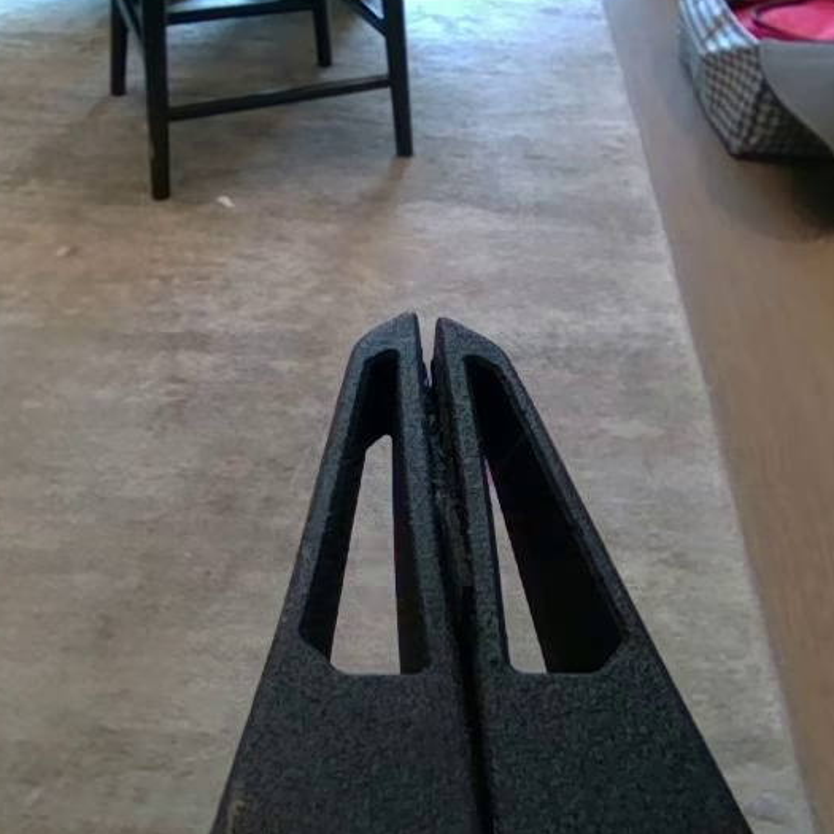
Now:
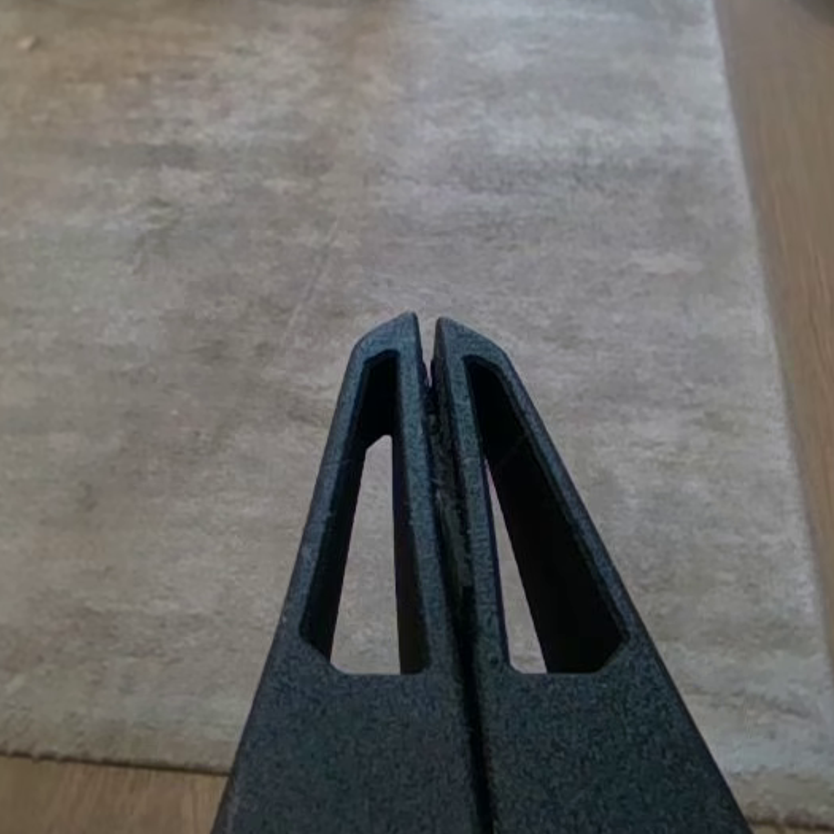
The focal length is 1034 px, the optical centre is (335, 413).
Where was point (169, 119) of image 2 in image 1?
[185, 312]
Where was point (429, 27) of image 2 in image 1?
[415, 239]
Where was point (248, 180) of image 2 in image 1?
[256, 361]
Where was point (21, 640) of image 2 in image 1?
[40, 757]
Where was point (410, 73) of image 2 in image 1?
[399, 275]
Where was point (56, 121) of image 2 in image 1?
[87, 313]
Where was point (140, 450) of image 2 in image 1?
[156, 588]
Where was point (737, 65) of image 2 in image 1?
[685, 268]
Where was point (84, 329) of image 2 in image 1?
[107, 484]
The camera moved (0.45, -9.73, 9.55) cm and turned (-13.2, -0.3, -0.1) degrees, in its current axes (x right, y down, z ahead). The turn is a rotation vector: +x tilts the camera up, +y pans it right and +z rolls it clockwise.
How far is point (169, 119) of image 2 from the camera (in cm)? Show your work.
Same point in image 1: (185, 312)
Lens distortion: small
Without the rotation = (185, 312) rotated by (13.2, 0.3, 0.1) degrees = (183, 61)
Parallax in y = 61 - 119 = -58 px
Pixels from centre = 61 - 413 = -352 px
Depth = (focal length · move down - pixels from centre · move ahead) / parallax = (1034 · (-9.73) - (-352) · 9.55) / (-58) = (-10060.82 - (-3361.6)) / (-58) = -6699.22 / (-58) = 115.5 cm
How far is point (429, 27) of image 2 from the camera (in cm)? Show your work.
Same point in image 1: (415, 239)
Lens distortion: small
Without the rotation = (415, 239) rotated by (13.2, 0.3, 0.1) degrees = (427, -21)
Parallax in y = -21 - 27 = -48 px
Pixels from centre = -21 - 413 = -434 px
Depth = (focal length · move down - pixels from centre · move ahead) / parallax = (1034 · (-9.73) - (-434) · 9.55) / (-48) = (-10060.82 - (-4144.7)) / (-48) = -5916.12 / (-48) = 123.3 cm
